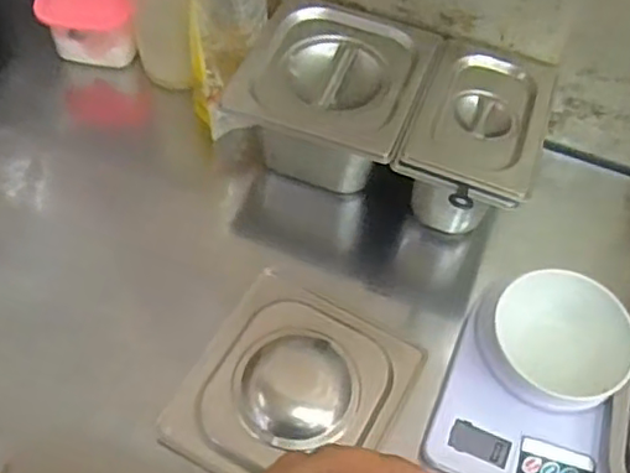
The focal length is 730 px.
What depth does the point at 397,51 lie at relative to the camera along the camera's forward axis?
69.1 cm

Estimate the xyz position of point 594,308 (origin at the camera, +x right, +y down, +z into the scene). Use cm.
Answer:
(21.9, 5.7, 57.1)

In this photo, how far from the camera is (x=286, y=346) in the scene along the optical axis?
618 millimetres

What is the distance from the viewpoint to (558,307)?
1.890ft

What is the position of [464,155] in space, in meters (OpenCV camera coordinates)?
(0.126, -0.068, 0.617)

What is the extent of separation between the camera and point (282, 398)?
59.7 centimetres

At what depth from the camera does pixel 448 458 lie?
56.8 cm

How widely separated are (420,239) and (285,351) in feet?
0.619

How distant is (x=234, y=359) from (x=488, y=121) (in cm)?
30.1

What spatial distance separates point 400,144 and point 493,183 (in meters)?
0.083

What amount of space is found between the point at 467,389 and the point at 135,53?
483 millimetres

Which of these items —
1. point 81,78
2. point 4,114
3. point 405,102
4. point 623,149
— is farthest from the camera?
point 4,114

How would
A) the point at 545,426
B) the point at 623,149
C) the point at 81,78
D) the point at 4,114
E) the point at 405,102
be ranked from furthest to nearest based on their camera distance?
the point at 4,114
the point at 81,78
the point at 623,149
the point at 405,102
the point at 545,426

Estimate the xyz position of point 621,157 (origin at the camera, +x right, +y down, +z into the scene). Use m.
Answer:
(0.310, -0.079, 0.738)

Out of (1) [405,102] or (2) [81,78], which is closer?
(1) [405,102]

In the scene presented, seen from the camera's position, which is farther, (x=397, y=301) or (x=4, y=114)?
(x=4, y=114)

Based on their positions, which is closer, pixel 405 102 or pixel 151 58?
pixel 405 102

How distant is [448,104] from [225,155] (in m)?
0.246

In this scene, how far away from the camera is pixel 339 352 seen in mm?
614

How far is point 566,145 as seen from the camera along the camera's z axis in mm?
755

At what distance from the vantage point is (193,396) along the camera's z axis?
586 millimetres

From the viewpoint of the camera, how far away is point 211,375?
595 mm

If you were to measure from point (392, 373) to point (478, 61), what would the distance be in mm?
294
